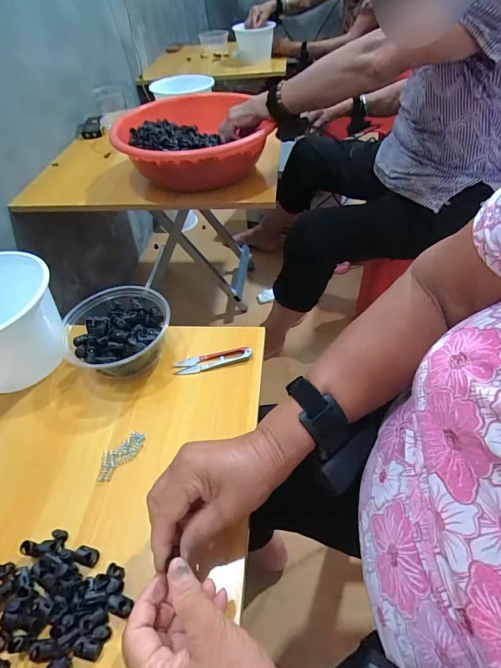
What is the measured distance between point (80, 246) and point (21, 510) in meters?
0.90

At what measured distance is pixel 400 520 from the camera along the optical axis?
272 millimetres

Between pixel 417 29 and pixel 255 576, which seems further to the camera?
pixel 255 576

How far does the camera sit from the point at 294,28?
150.7cm

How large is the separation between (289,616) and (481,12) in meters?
1.10

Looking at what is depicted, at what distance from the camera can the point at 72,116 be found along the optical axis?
98.4 centimetres

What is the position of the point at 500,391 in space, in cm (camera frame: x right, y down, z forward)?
(13.1, 3.0, 19.5)

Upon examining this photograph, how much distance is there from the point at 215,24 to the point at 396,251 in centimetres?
131.5

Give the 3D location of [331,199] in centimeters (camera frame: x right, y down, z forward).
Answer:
(28.0, -46.3, 128.3)

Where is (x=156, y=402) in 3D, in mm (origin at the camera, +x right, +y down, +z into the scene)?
(-113, 82, 450)

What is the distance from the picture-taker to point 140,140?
2.433 feet

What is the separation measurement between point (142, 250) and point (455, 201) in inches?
44.25

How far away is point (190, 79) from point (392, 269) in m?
0.69

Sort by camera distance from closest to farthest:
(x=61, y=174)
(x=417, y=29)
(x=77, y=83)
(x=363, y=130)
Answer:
(x=417, y=29)
(x=61, y=174)
(x=77, y=83)
(x=363, y=130)

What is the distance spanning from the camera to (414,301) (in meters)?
0.33

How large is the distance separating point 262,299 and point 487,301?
1018 mm

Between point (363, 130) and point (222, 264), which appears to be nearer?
point (363, 130)

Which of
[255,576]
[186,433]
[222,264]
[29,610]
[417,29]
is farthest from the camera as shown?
[222,264]

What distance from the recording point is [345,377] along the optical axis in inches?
13.41

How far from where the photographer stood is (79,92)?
3.260 feet

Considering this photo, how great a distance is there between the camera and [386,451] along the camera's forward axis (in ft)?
1.04

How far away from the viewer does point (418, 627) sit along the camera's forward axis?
0.787 ft

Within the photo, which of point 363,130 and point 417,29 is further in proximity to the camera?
point 363,130
